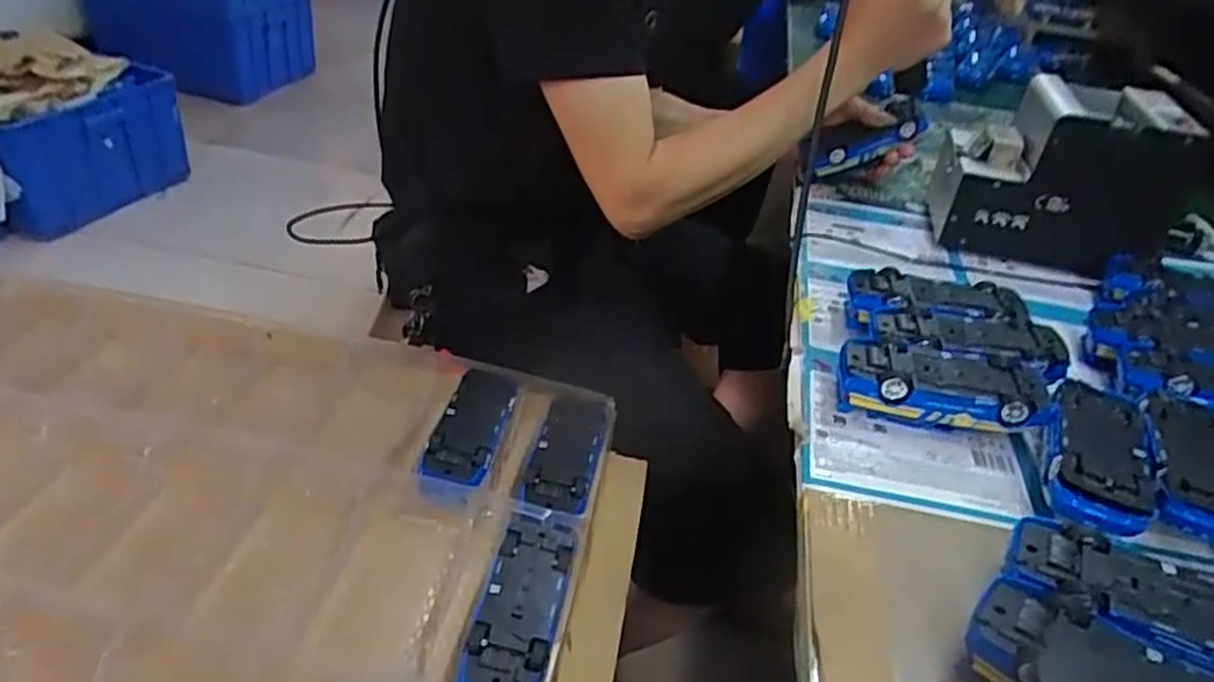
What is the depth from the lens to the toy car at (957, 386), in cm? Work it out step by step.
Edges: (836, 373), (1051, 406)
Physical size parallel to the image plane ≈ 14.9 cm
Size in pixels = √((1051 − 836)² + (406 − 373)²) = 218 px
Focal length ≈ 770 px
Depth = focal length × physical size / size in pixels = 770 × 14.9 / 218 = 52.6 cm
